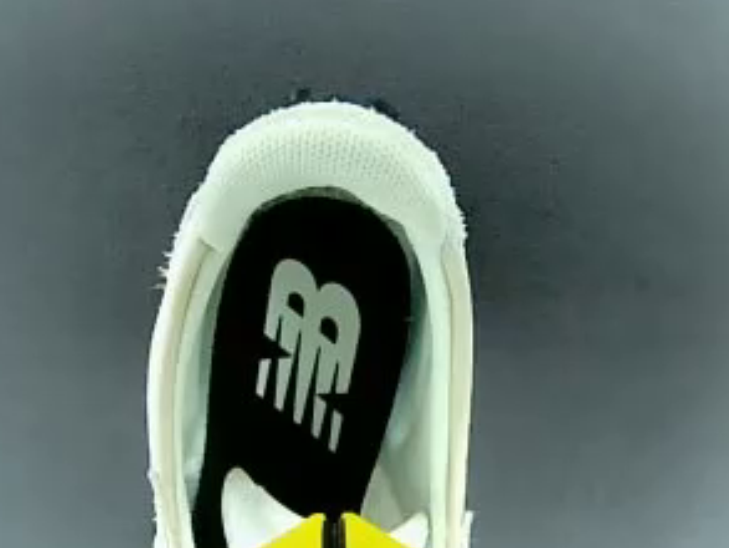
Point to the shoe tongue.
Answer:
[255, 514]

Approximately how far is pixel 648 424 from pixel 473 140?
0.151 m

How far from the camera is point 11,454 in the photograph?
7.66 inches

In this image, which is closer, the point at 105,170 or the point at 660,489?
the point at 105,170

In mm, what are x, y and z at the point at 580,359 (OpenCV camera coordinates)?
(93, 35, 209)

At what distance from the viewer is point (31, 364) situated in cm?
19.4

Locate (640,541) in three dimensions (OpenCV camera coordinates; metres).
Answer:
(0.144, 0.133, 0.217)

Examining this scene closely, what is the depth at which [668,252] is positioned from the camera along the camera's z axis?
20.9 centimetres

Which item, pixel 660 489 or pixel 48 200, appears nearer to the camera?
pixel 48 200

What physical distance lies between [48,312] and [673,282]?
10.81 inches

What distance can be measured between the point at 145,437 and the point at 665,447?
0.240 m

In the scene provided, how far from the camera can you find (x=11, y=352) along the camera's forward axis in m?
0.193

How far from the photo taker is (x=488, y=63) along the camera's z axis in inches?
7.87

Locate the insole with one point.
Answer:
[304,354]

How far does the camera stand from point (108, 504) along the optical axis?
0.199 m

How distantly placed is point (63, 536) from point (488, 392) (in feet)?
0.685

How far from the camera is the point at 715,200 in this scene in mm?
210

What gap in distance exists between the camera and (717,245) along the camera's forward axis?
0.694 ft
